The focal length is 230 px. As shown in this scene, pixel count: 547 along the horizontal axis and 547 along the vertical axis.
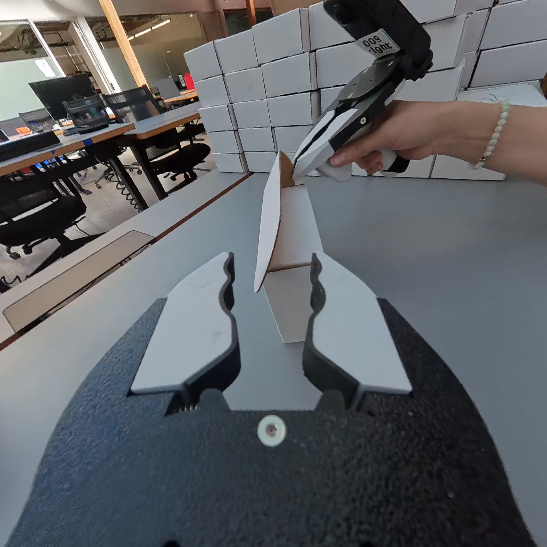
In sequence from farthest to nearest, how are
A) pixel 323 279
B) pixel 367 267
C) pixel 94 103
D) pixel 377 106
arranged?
pixel 94 103 → pixel 367 267 → pixel 377 106 → pixel 323 279

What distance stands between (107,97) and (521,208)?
2.731 metres

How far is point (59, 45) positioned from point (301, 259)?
8320 mm

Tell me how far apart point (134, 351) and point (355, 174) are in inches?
21.67

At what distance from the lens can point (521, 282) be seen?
0.247 m

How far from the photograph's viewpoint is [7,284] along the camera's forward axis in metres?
1.409

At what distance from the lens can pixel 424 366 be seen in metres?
0.066

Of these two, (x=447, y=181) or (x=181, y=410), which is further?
(x=447, y=181)

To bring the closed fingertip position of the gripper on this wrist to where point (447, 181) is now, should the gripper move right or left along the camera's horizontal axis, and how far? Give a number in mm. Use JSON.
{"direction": "right", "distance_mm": 324}

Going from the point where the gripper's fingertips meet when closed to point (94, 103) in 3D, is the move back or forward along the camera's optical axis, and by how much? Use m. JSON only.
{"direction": "forward", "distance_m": 2.868}

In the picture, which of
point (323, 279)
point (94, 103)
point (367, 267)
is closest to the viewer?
point (323, 279)

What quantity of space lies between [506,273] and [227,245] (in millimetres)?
379

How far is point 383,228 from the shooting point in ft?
1.183

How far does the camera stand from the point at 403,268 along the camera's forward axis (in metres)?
0.293

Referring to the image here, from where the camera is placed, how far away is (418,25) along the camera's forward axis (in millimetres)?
218

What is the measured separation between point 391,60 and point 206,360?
321 mm

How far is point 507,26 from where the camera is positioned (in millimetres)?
391

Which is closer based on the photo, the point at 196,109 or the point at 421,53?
the point at 421,53

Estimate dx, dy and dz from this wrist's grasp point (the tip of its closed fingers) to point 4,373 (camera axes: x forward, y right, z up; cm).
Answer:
(14.8, -34.1, -13.7)

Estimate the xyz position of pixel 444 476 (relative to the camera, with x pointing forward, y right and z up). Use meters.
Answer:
(0.043, 0.032, -0.038)

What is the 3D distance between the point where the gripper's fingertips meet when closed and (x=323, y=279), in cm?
4.9

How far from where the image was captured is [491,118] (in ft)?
0.738

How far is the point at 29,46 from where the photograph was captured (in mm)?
4637

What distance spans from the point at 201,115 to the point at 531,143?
652mm

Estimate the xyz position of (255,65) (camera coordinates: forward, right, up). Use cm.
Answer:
(46.4, -3.7, 42.1)

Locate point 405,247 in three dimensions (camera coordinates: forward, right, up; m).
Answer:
(0.320, 0.184, 0.037)

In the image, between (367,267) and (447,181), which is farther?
(447,181)
